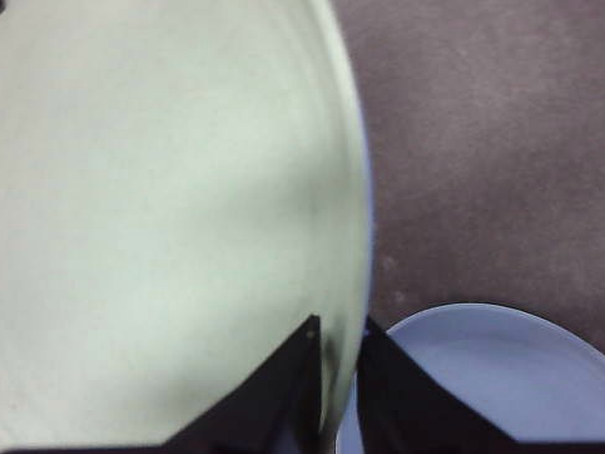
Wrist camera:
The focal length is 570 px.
Measured from the camera, is the spot at x=594, y=260 farther than the spot at x=28, y=148?
yes
Give me the depth of the spot at x=163, y=166.
about 16.4 cm
What depth does the camera see the spot at x=187, y=80 at?
about 15.7 cm
Camera-to-spot at x=408, y=403 range?
about 8.9 cm
What is the distance between the camera and the spot at x=277, y=221?
about 15.0 cm
Compute the norm of the vector from the spot at x=187, y=80 to the spot at x=163, y=166.
about 2.5 cm
Report the point-to-point distance between the spot at x=277, y=221 and the spot at x=28, y=148.
about 9.0 cm
please estimate depth for the spot at x=140, y=134
about 16.6 cm
